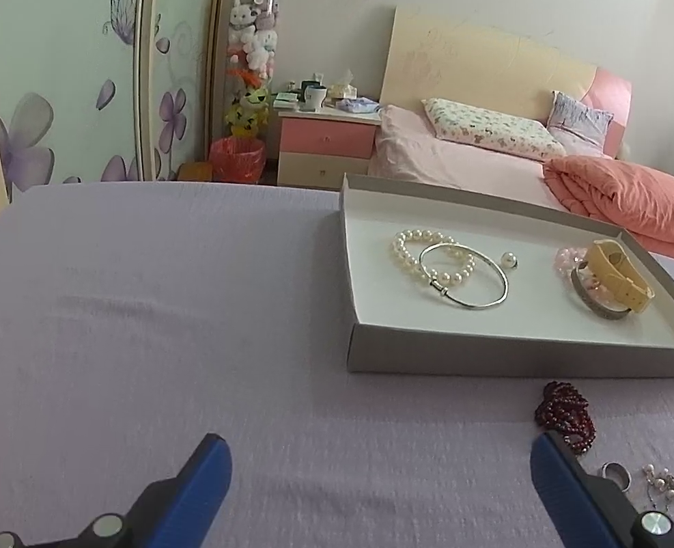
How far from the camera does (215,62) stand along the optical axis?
1.90 meters

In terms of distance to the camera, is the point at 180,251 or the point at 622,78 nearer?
the point at 180,251

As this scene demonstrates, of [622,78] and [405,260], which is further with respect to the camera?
[622,78]

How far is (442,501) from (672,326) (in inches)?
12.29

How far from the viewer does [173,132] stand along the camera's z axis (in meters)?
1.62

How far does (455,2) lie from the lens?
71.11 inches

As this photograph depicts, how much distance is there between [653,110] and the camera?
203.1 cm

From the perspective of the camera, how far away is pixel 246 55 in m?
1.78

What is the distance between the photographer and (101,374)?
206mm

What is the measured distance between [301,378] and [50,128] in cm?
96.4

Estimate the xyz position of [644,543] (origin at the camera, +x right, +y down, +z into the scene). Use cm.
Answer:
(5.7, 4.9, 5.0)

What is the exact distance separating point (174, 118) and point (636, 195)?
176.2 cm

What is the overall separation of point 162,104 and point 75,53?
2.111 feet

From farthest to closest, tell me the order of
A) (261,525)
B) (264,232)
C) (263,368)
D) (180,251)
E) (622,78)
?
(622,78), (264,232), (180,251), (263,368), (261,525)

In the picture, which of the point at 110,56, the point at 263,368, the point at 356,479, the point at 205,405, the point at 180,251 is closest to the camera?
the point at 356,479

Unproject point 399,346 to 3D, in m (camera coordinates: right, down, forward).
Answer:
(0.033, 0.038, 0.216)

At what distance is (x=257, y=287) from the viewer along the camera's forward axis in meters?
0.28

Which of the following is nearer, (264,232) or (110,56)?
(264,232)

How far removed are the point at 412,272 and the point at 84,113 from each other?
3.494ft

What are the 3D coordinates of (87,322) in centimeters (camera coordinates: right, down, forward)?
(-16.3, 2.6, 23.7)

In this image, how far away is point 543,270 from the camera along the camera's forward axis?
348mm

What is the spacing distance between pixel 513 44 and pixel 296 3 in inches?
44.89

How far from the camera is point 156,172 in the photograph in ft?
4.89
